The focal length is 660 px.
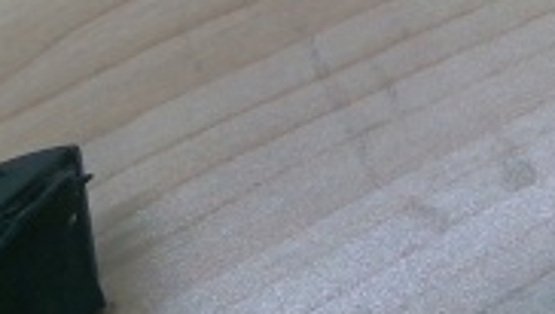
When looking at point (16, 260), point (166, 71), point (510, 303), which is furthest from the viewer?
point (166, 71)

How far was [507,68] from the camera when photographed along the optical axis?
0.113m

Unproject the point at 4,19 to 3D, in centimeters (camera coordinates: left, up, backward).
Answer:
(5.0, 2.5, -12.7)

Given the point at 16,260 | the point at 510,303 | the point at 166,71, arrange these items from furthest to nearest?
the point at 166,71
the point at 510,303
the point at 16,260

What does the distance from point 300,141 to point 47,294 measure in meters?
0.048

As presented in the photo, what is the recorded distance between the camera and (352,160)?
109 mm

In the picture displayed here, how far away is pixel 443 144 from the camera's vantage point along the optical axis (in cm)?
10.8

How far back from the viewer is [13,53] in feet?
0.404

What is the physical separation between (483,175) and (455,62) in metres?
0.022

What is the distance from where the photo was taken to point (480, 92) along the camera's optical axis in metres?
0.111

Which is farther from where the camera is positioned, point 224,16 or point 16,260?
point 224,16

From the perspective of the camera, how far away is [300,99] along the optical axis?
0.114m

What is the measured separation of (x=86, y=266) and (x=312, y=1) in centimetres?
6.4

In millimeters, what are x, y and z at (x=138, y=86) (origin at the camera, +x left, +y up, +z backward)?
(24, 12, -118)

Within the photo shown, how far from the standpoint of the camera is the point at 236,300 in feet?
0.332

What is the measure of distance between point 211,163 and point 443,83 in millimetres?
42

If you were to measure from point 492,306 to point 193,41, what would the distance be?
68 millimetres

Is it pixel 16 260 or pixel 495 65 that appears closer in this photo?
pixel 16 260

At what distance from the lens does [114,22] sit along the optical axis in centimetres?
12.4

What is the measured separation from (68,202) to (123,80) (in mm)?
43

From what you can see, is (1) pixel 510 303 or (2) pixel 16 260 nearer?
(2) pixel 16 260

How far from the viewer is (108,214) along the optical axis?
4.30 inches

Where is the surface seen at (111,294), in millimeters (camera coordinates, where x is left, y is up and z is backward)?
(25, -21, -104)
